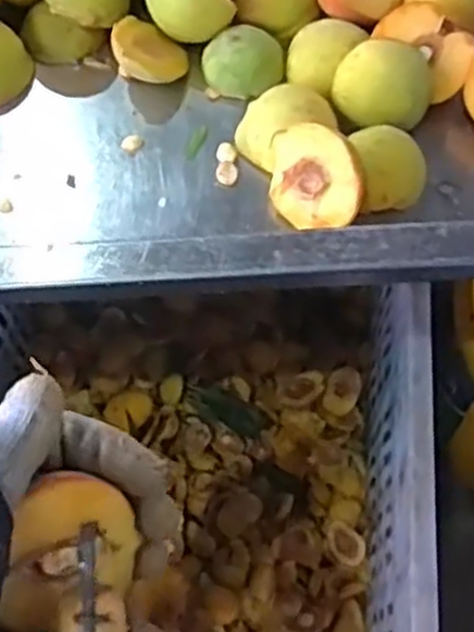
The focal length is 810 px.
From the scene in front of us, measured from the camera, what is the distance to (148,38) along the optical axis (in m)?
0.537

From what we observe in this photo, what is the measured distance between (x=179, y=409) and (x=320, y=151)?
35.8cm

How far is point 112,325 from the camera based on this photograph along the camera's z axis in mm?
766

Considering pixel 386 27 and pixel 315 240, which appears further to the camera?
pixel 386 27

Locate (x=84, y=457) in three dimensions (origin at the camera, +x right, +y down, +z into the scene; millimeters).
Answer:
(-60, 55, 317)

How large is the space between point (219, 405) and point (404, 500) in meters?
0.230

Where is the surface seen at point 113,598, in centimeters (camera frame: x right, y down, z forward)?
(-4.5, 10.2, 29.8)

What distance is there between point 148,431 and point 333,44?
0.383 meters

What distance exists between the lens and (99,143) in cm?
52.8

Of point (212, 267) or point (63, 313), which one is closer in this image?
point (212, 267)

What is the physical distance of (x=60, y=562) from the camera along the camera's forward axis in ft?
1.015

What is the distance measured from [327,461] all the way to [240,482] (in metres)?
0.079

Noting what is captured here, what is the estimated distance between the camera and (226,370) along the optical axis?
2.523 feet

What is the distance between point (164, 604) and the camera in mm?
653

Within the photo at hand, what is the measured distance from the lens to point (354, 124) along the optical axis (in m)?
0.504

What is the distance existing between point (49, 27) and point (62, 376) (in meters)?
0.331

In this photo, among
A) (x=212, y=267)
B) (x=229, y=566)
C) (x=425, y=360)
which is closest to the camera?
(x=212, y=267)

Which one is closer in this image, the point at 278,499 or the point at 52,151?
the point at 52,151

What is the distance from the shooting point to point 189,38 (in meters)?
0.535

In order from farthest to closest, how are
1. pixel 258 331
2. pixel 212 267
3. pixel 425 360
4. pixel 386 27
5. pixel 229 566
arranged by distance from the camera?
pixel 258 331, pixel 229 566, pixel 425 360, pixel 386 27, pixel 212 267

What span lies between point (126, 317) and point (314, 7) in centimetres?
36.3

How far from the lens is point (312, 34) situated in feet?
1.736

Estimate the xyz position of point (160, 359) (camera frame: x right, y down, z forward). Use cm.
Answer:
(-7.2, 4.0, 76.1)
